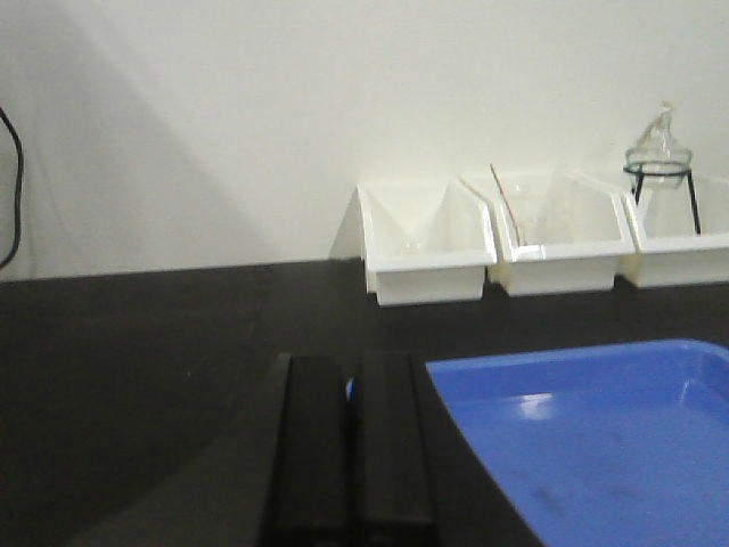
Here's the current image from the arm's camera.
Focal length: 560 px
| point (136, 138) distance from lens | 79.4 cm |
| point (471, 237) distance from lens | 70.6 cm |
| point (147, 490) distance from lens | 40.5 cm |
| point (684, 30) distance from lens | 82.1 cm |
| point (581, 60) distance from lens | 82.3 cm |
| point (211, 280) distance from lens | 80.3 cm |
